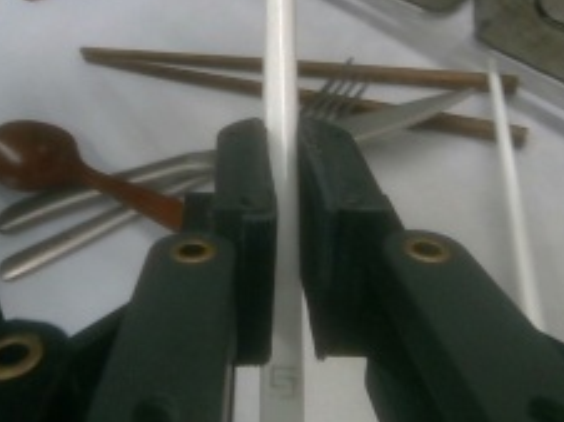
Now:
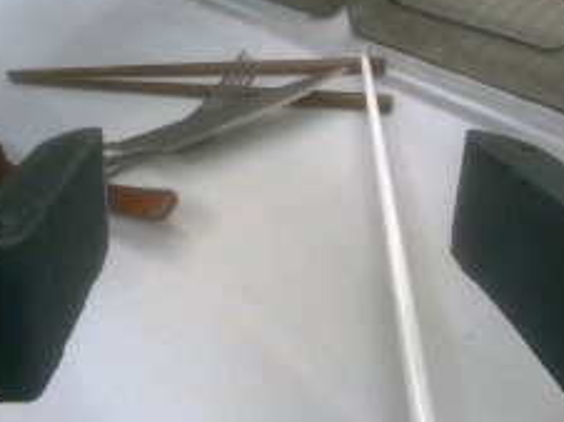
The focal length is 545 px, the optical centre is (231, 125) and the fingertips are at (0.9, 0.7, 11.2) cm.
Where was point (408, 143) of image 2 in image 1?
[545, 191]
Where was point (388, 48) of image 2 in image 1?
[520, 63]
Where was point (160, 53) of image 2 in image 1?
[249, 43]
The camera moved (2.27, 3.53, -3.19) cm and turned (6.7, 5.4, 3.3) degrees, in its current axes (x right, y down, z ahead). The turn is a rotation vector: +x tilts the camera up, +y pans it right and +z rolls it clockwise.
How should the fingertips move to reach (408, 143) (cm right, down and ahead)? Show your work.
In image 1: (545, 191)
Lens distortion: small
Corrected for the turn = (545, 191) rotated by (-6.7, -5.4, -3.3) degrees = (490, 236)
Parallax in y = 236 - 143 = 93 px
Pixels from centre = 236 - 125 = 111 px
Depth = (focal length * move down - pixels from centre * move ahead) / parallax = (545 * 3.53 - 111 * (-3.19)) / 93 = (1923.85 - (-354.09)) / 93 = 2277.94 / 93 = 24.5 cm
Right of the camera = (x - centre x) * depth / focal length = (408 - 231) * 24.5 / 545 = 8.0 cm
Down from the camera = (y - centre y) * depth / focal length = (143 - 125) * 24.5 / 545 = 0.8 cm
From the fingertips = (right, down, depth) - fingertips = (8.0, 0.8, 24.5) - (0.9, 0.7, 11.2) = (7.1, 0.1, 13.3) cm
Would closing now pinch that exact spot? no
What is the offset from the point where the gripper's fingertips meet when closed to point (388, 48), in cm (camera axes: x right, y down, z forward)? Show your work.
In image 1: (520, 63)
Lens distortion: small
Corrected for the turn = (520, 63) rotated by (-6.7, -5.4, -3.3) degrees = (453, 114)
Parallax in y = 114 - 48 = 66 px
Pixels from centre = 114 - 125 = -11 px
Depth = (focal length * move down - pixels from centre * move ahead) / parallax = (545 * 3.53 - (-11) * (-3.19)) / 66 = (1923.85 - 35.09) / 66 = 1888.76 / 66 = 28.6 cm
Right of the camera = (x - centre x) * depth / focal length = (388 - 231) * 28.6 / 545 = 8.2 cm
Down from the camera = (y - centre y) * depth / focal length = (48 - 125) * 28.6 / 545 = -4.0 cm
From the fingertips = (right, down, depth) - fingertips = (8.2, -4.0, 28.6) - (0.9, 0.7, 11.2) = (7.3, -4.7, 17.4) cm
Would closing now pinch that exact spot? no
